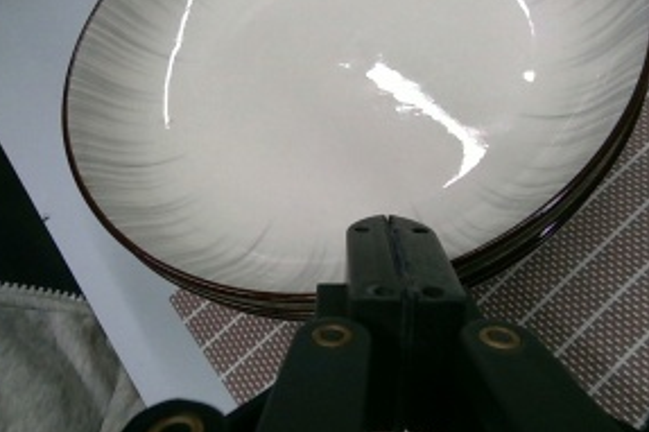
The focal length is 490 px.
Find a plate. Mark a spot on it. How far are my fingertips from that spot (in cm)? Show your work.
Where the fingertips would meet: at (375, 247), depth ~ 11.2 cm
Plate: at (315, 89), depth ~ 18.7 cm
Ahead = object depth - fingertip depth = 18.7 - 11.2 = 7.5 cm
Right of the fingertips ~ -1.7 cm
Down from the fingertips ~ -5.6 cm
Total distance = sqrt(ahead**2 + right**2 + down**2) = sqrt(7.5**2 + (-1.7)**2 + (-5.6)**2) = 9.5 cm
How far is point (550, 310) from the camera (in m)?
0.15
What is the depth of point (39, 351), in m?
0.19
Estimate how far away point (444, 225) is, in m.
0.14
